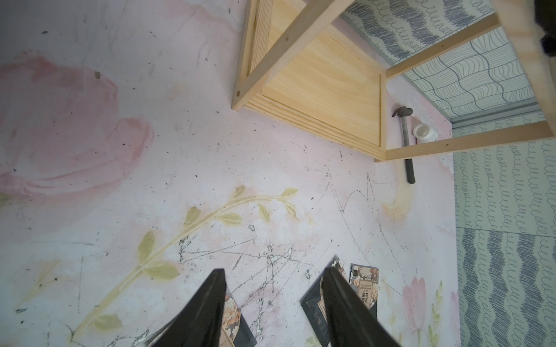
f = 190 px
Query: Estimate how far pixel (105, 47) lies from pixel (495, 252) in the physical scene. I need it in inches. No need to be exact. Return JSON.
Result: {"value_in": 37}
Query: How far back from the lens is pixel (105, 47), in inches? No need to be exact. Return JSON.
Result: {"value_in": 7}
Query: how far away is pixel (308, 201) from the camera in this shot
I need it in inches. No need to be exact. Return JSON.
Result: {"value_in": 11}
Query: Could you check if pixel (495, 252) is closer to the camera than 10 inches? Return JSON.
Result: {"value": false}
